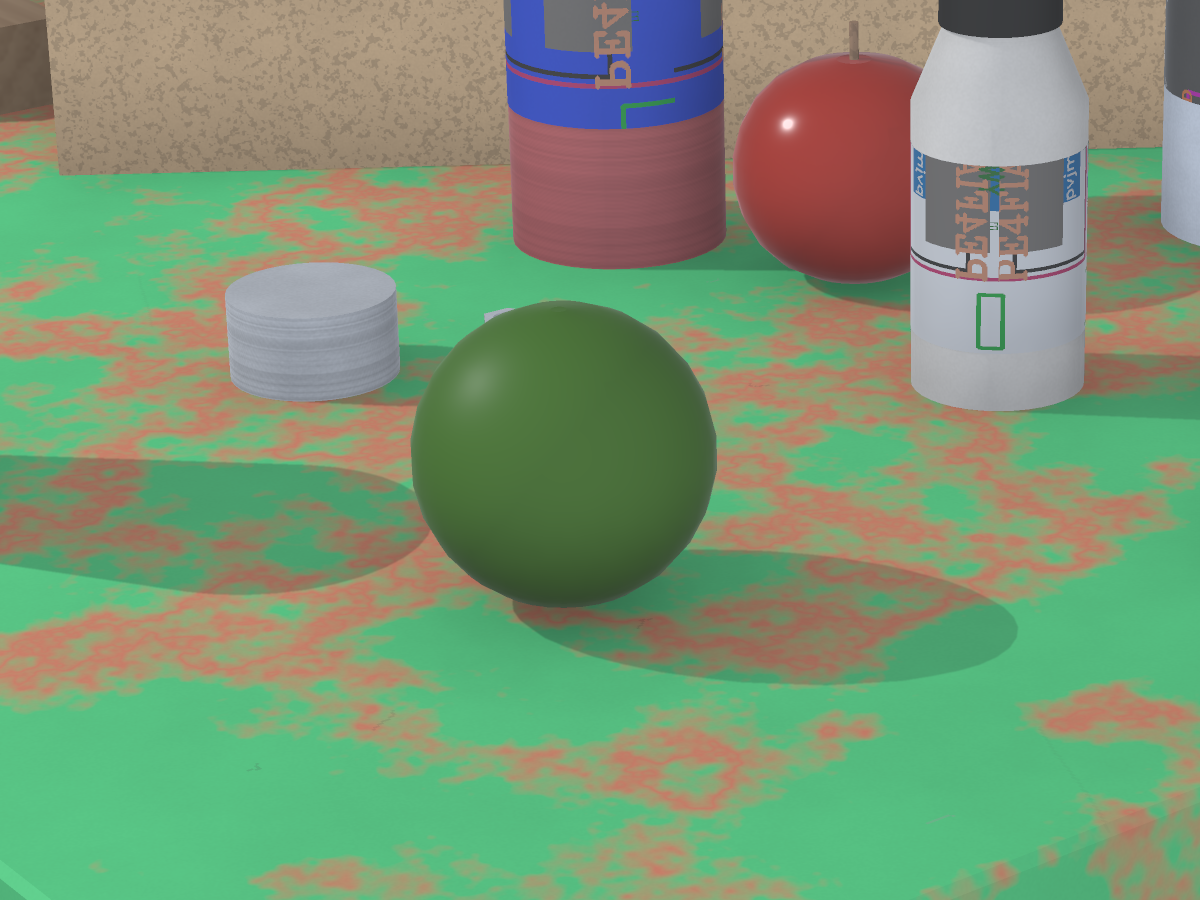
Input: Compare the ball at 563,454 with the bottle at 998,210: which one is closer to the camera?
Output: The ball, it seems.
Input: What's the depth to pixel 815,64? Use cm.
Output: Somewhere near 102.4 centimetres.
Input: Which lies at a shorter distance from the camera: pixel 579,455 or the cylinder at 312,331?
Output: It looks like pixel 579,455 is nearer.
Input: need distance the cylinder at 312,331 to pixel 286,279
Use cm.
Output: ~3.2 centimetres
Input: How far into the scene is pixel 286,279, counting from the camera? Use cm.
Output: Pixel 286,279 sits about 98.7 centimetres away.
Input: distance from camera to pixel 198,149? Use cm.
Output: Around 114.8 centimetres.
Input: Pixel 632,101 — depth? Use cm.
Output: Depth: 103.8 centimetres.
